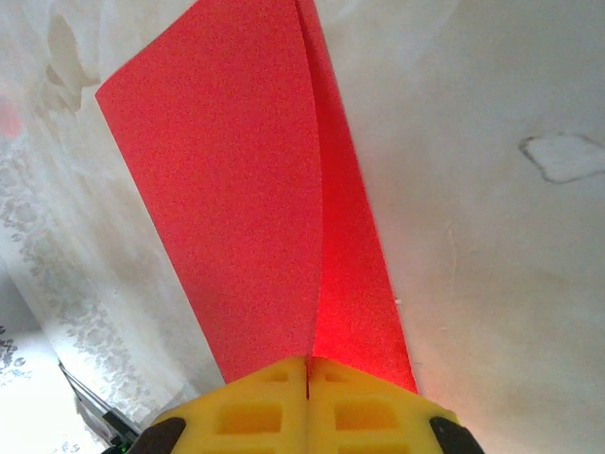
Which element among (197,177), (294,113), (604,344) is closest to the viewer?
(604,344)

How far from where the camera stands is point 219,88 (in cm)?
9.2

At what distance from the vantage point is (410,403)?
0.07 meters

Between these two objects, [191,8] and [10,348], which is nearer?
[191,8]

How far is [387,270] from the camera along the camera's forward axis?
83mm

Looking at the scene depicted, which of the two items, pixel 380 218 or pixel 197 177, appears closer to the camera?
pixel 380 218

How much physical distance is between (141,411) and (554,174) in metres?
0.38

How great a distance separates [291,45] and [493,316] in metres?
0.06

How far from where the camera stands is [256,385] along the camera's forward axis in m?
0.07

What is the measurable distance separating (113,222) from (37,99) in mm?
65

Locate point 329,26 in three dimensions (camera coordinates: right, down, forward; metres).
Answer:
(0.005, -0.035, 0.068)

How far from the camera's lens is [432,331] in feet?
0.27

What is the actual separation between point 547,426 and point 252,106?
90 mm

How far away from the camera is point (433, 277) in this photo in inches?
2.99

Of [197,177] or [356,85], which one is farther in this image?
[197,177]

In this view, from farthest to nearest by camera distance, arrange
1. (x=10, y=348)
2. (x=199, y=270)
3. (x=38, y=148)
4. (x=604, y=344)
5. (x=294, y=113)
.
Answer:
1. (x=10, y=348)
2. (x=38, y=148)
3. (x=199, y=270)
4. (x=294, y=113)
5. (x=604, y=344)

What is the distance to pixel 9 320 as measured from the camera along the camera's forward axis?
57.7 centimetres

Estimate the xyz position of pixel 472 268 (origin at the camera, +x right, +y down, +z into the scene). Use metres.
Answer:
(0.031, 0.008, 0.069)

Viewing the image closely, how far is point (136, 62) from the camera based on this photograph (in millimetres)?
111

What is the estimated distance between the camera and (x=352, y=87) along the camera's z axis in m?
0.07

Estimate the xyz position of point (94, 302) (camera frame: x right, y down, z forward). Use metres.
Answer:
(-0.148, 0.054, 0.271)

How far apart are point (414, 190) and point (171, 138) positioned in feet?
0.25
